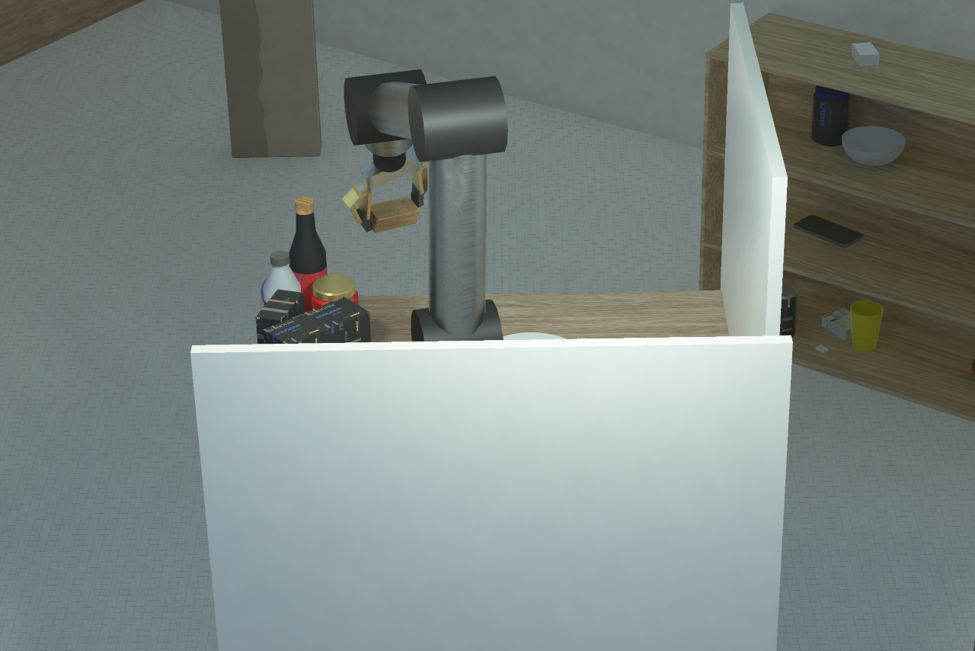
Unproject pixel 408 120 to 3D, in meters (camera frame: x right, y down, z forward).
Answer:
(-0.111, -0.290, 3.294)

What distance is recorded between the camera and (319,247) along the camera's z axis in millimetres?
3735

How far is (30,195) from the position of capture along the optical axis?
249.68 inches

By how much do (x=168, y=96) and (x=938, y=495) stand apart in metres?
2.886

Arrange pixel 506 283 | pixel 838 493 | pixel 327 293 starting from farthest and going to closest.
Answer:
pixel 506 283, pixel 838 493, pixel 327 293

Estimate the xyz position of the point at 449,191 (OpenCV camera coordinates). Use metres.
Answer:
(-0.053, -0.184, 3.214)

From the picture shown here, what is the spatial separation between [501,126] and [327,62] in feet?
13.160

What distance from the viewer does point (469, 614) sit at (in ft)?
10.885

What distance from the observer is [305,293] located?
3757 millimetres

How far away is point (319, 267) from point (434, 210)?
0.535 m

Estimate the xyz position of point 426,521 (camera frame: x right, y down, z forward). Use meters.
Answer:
(-0.085, 0.272, 3.239)

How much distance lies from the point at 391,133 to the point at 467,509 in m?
0.611

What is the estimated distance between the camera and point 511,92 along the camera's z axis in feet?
22.460

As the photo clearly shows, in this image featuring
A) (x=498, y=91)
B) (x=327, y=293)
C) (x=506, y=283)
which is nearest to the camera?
(x=498, y=91)

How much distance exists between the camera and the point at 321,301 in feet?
12.099

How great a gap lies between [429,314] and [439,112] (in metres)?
0.362

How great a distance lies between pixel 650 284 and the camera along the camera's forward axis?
584.0 cm

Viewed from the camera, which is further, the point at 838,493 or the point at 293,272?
the point at 838,493

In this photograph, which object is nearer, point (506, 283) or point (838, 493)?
point (838, 493)

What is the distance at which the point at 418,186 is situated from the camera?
3.781 m

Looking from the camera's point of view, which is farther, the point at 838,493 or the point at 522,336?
the point at 838,493

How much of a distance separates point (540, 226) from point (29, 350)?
1.380 meters

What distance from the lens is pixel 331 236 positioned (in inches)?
240.08
